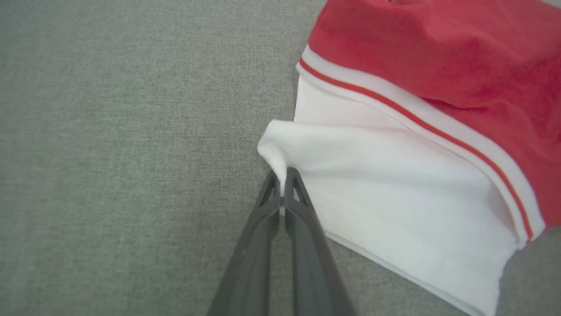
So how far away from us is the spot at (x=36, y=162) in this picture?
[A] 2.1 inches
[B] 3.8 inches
[B]
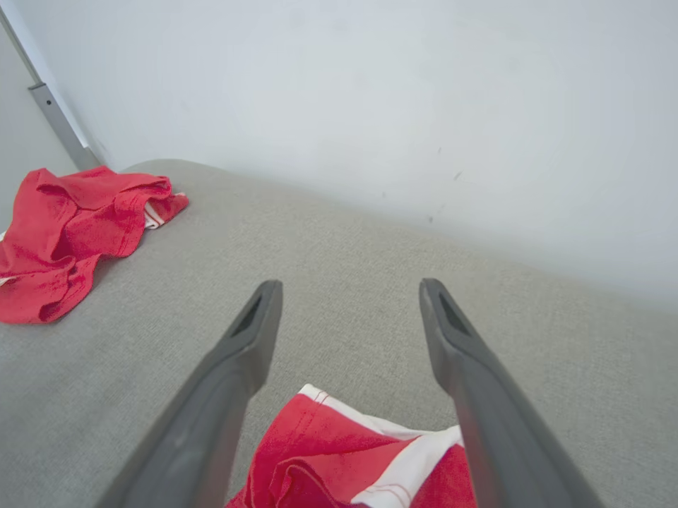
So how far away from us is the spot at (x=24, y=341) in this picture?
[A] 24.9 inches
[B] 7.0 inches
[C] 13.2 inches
[C]
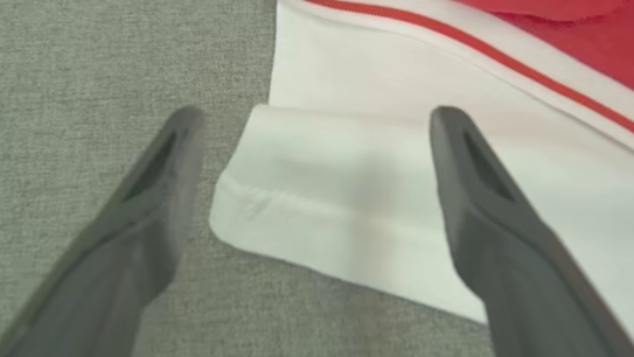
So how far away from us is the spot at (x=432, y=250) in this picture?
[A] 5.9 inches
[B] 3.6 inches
[A]
